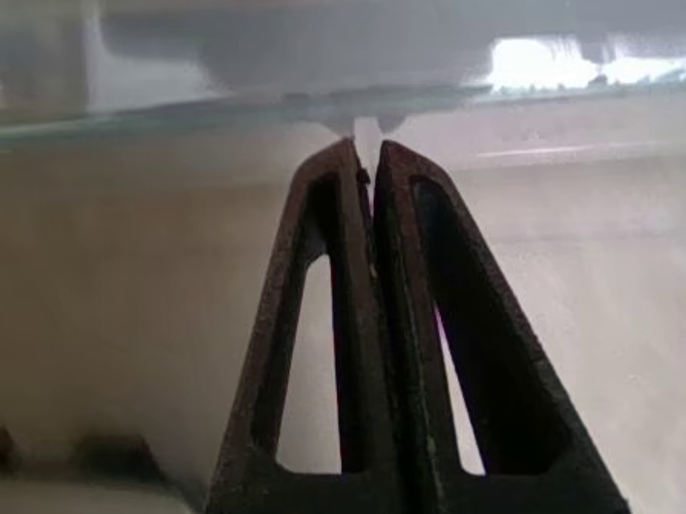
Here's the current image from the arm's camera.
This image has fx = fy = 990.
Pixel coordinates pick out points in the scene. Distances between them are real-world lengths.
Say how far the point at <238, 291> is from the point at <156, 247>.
0.103m.
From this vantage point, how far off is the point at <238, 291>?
1.035m.
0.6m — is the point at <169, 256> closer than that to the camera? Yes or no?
No.
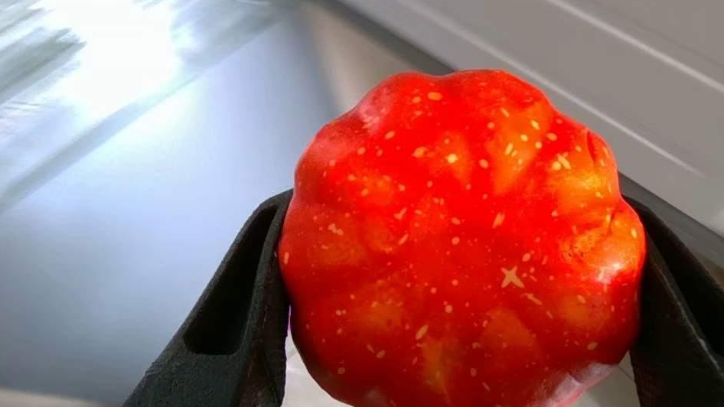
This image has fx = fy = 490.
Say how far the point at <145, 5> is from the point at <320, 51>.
0.246m.
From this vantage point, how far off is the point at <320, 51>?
0.712m.
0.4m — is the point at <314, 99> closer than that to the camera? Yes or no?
No.
